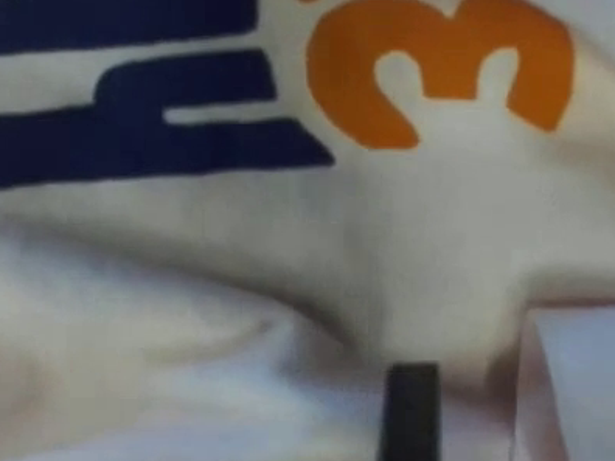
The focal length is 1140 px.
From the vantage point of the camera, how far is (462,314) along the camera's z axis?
185 millimetres

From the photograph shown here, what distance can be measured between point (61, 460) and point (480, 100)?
0.09 m

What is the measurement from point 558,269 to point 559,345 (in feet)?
0.04

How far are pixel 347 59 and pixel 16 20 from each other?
47 mm

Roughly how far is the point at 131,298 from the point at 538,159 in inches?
2.63

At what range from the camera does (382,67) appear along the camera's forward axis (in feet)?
0.57

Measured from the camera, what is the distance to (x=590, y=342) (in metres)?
0.18

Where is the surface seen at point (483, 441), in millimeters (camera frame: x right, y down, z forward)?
(29, 35, 186)

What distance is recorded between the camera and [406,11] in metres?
0.17

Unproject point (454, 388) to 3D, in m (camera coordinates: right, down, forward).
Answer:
(0.024, 0.026, 0.188)

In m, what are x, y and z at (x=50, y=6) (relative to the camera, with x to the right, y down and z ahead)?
(-0.036, -0.031, 0.171)

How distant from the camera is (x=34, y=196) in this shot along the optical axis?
0.580 feet

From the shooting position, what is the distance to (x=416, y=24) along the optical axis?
0.567ft

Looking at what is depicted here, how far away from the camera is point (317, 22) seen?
0.567 feet

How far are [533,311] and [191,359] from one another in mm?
55

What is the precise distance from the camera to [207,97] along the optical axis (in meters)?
0.17

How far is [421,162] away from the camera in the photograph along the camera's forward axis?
0.18 m

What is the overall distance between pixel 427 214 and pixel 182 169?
1.50 inches
